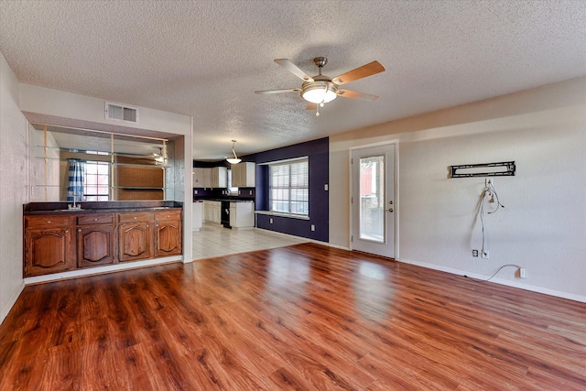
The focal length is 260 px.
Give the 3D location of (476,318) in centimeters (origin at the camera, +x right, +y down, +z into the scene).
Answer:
(175, 117, 250)

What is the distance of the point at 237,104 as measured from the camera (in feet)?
12.5

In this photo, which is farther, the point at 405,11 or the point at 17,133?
the point at 17,133

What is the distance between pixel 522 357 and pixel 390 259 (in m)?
2.71

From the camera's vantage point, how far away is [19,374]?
1.69m

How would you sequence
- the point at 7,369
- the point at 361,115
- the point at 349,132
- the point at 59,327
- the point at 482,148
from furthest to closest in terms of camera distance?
the point at 349,132 > the point at 361,115 > the point at 482,148 > the point at 59,327 > the point at 7,369

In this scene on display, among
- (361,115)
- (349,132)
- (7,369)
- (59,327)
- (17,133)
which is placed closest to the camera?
(7,369)

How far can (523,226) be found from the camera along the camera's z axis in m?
3.26

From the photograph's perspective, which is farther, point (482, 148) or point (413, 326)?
point (482, 148)

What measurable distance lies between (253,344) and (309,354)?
45 centimetres

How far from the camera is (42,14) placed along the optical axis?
6.22ft

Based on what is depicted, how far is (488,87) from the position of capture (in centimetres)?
315

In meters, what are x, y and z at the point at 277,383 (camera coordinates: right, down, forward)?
(-0.09, 1.17, 1.64)

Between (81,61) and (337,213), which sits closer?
(81,61)

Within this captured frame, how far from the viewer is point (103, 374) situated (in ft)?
5.54

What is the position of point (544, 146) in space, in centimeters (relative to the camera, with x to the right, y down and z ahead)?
(299, -59, 312)

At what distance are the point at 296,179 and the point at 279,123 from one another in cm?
263

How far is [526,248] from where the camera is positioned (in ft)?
10.6

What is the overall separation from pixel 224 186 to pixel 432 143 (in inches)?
291

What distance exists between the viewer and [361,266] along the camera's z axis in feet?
13.7

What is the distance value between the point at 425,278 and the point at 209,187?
851 centimetres

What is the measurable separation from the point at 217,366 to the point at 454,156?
396cm

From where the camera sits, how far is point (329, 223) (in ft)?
19.3
